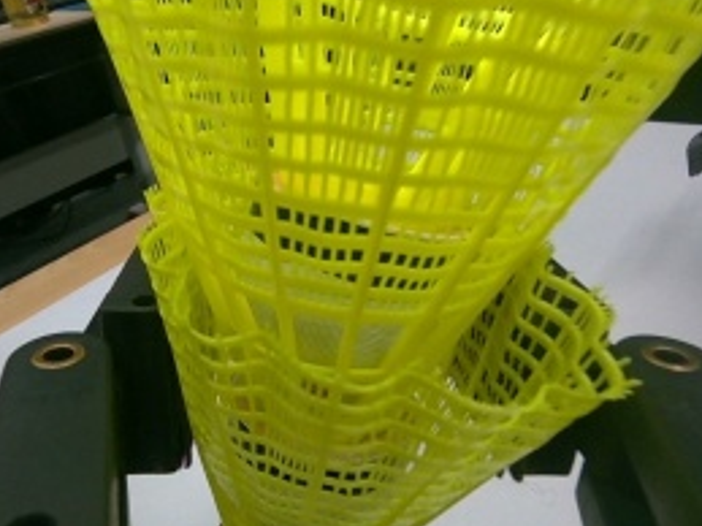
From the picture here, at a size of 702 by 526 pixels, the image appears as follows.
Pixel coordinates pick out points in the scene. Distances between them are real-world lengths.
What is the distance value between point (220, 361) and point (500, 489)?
0.718ft

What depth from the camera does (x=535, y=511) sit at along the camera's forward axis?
0.243 meters

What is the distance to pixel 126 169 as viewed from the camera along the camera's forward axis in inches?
93.76

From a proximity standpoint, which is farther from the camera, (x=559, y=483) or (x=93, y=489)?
(x=559, y=483)

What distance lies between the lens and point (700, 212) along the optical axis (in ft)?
1.441

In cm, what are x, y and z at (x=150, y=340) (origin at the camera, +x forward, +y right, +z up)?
(8.0, -2.8, -1.1)

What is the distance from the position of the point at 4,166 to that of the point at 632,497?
185.4cm

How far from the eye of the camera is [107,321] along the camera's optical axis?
7.8cm

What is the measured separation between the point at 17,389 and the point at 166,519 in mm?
210

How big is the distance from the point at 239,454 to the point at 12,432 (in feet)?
0.089

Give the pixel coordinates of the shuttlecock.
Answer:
(364, 294)

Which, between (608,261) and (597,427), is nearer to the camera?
(597,427)

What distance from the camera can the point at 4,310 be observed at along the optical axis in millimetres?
430

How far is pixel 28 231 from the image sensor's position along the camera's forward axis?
205.7 cm

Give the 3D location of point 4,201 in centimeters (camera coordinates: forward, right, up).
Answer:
(161.9, -101.1, 17.9)

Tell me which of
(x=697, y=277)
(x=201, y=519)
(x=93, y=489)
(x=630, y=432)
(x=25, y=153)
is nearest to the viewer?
(x=93, y=489)

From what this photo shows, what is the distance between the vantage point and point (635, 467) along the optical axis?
0.074m

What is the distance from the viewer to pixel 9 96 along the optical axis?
5.461 feet
